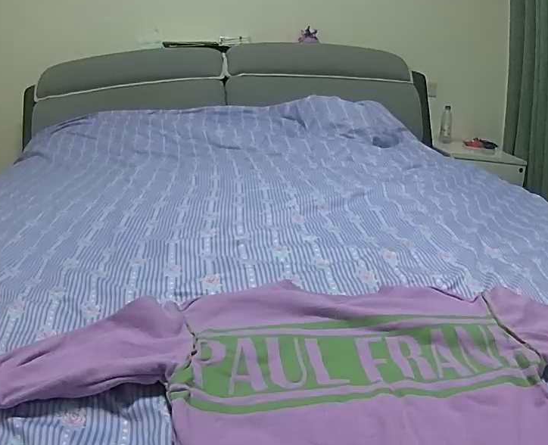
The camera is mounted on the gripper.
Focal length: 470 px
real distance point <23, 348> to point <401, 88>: 80.9 inches
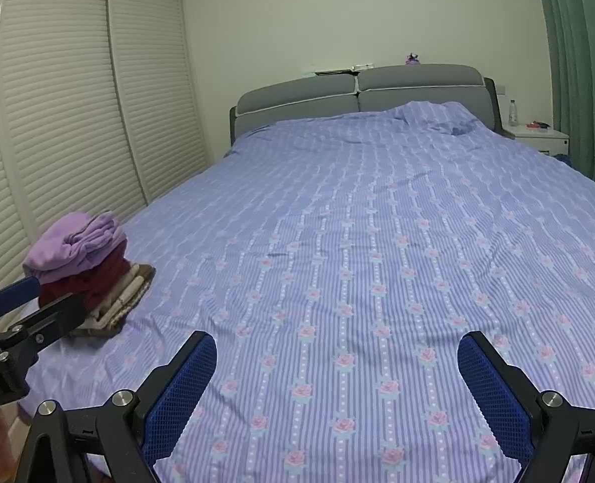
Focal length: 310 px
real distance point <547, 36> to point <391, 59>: 51.6 inches
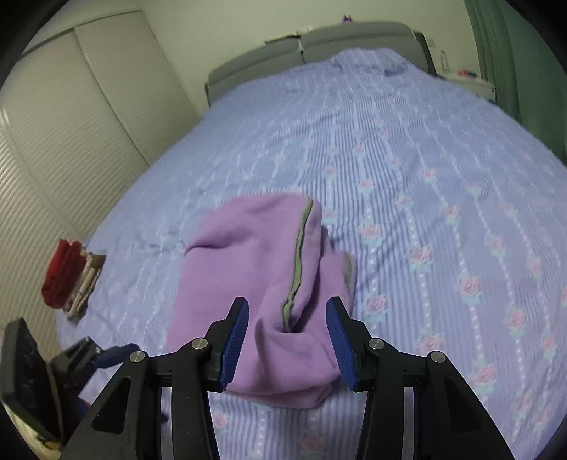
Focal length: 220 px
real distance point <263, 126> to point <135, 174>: 59.1 inches
